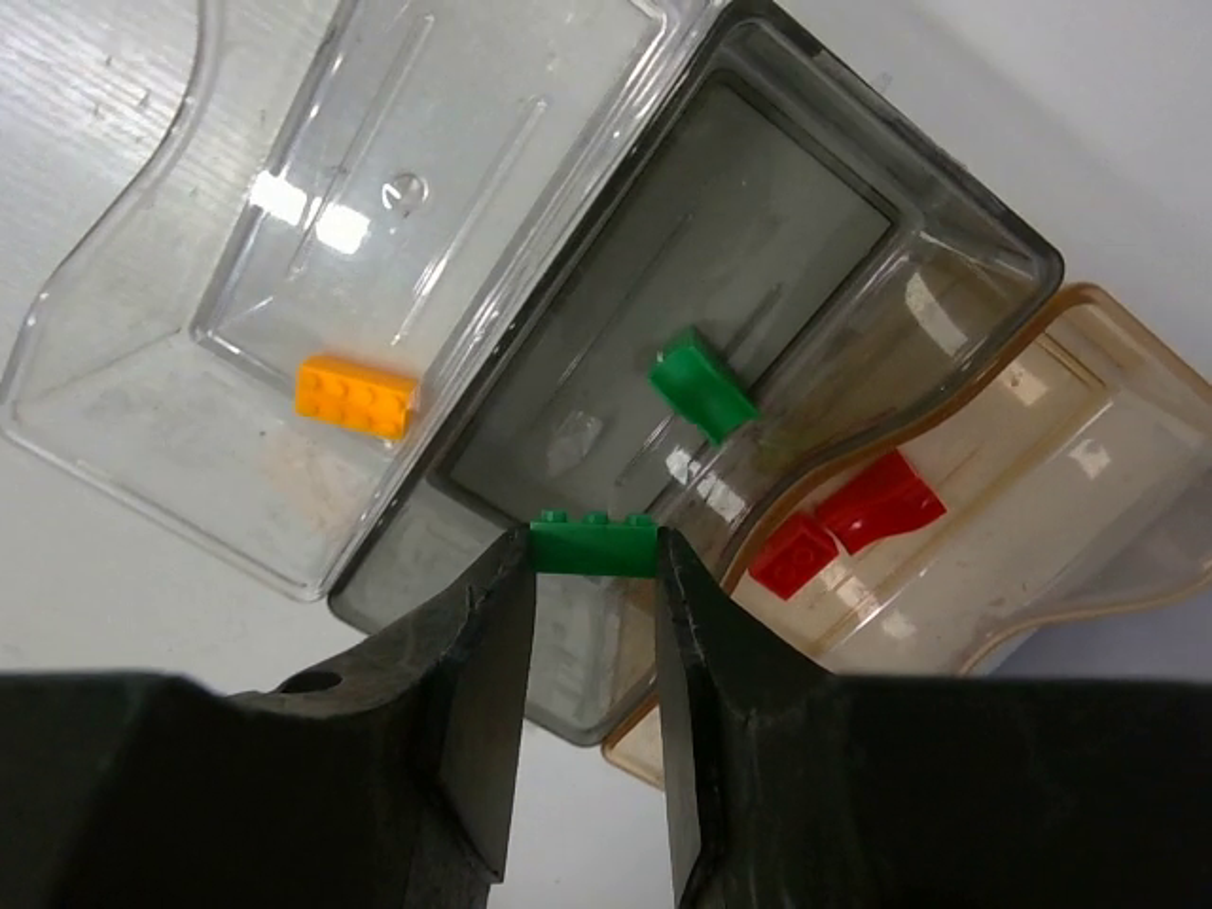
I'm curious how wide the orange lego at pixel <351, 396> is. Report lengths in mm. 18 mm
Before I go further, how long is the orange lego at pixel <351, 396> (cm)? 3.2 cm
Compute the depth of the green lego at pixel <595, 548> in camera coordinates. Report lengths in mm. 138 mm
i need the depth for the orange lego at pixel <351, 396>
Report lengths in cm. 21.0 cm
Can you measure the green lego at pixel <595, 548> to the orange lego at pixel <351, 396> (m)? 0.107 m
